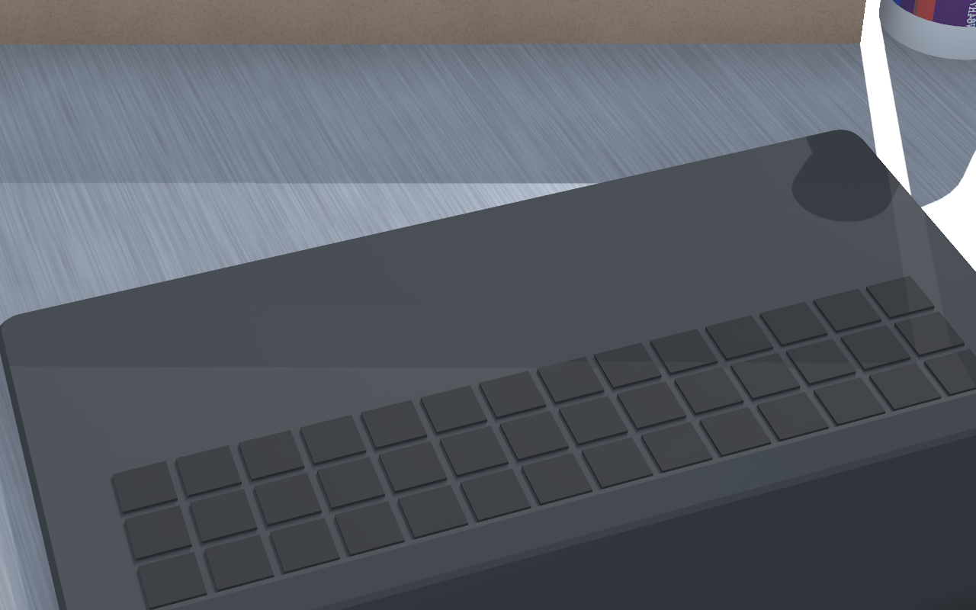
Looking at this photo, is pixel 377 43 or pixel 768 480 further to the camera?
pixel 377 43

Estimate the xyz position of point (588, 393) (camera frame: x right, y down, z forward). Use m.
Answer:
(0.031, 0.027, 0.583)

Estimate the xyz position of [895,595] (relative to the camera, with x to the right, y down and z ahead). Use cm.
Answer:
(9.9, 7.1, 46.3)

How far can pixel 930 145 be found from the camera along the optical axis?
0.70 m

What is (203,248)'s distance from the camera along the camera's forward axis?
65.9 cm

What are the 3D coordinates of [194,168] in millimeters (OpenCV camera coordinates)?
(-107, -50, 694)

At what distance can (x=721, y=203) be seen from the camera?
25.77 inches

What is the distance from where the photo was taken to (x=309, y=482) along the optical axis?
0.56 meters

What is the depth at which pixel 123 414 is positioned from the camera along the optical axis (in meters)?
0.58

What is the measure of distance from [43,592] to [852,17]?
388 millimetres

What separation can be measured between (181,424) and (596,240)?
155mm

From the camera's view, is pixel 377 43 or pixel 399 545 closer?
pixel 399 545

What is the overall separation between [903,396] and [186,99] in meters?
0.30

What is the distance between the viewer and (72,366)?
596mm

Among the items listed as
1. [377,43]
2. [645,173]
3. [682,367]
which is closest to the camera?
[682,367]

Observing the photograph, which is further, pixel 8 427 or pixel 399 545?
pixel 8 427

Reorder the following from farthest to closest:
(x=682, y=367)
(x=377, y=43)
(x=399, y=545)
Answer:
1. (x=377, y=43)
2. (x=682, y=367)
3. (x=399, y=545)

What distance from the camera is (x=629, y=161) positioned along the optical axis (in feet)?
2.28

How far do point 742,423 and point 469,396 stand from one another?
83 millimetres

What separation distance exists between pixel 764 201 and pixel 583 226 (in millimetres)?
64

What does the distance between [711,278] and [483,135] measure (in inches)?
4.89

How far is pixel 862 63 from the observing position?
2.428 feet

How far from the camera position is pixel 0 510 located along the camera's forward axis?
1.859 ft
